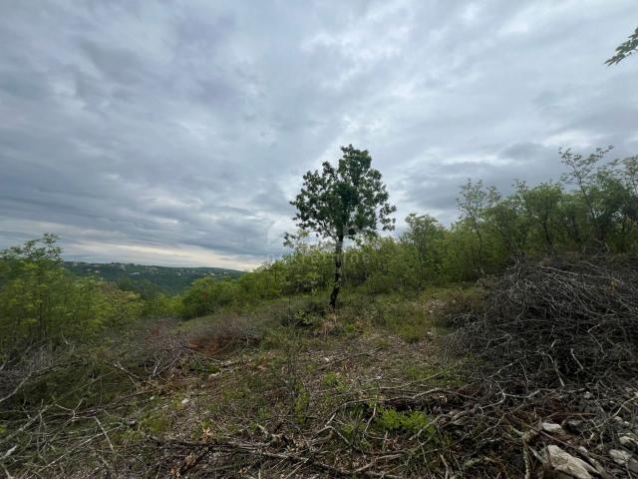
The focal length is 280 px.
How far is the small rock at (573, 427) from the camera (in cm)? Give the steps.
Opposite edges: (562, 425), (584, 425)
True size ≈ 18.6 cm
Apparent size = 584 − 562 = 22 px
Distance from the camera = focal length × true size / apparent size = 280 × 18.6 / 22 = 236.7 cm
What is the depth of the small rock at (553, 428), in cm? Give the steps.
Opposite edges: (541, 426), (563, 429)
True size ≈ 18.4 cm
Apparent size = √((563 − 541)² + (429 − 426)²) = 22 px
Distance from the camera = focal length × true size / apparent size = 280 × 18.4 / 22 = 234.2 cm
